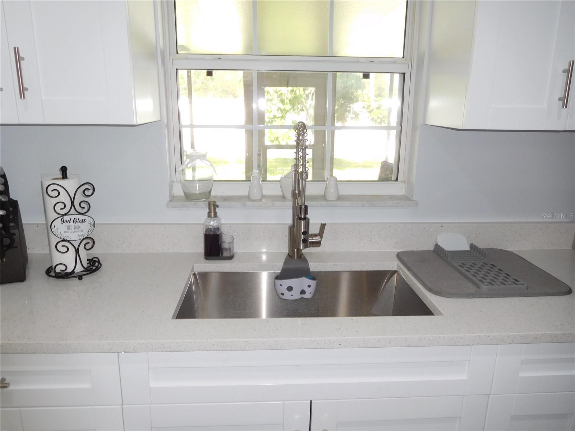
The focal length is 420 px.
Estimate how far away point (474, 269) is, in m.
1.363
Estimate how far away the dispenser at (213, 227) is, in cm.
146.4
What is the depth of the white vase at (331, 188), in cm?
154.8
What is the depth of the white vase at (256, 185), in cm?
154.7
